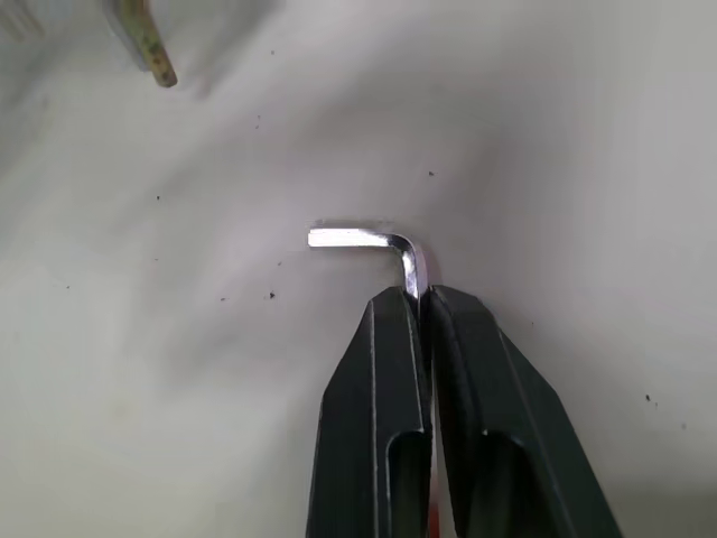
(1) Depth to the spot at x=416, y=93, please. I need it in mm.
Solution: I'd say 111 mm.
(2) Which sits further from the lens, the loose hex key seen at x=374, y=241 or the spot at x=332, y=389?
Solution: The loose hex key seen at x=374, y=241 is deeper.
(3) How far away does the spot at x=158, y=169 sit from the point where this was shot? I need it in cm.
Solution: Approximately 11.7 cm.
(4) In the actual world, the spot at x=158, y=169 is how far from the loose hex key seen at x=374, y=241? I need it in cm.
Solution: My estimate is 6.2 cm.
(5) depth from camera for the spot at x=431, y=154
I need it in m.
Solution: I'd estimate 0.106 m.
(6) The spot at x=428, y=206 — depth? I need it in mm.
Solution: The spot at x=428, y=206 sits about 104 mm away.
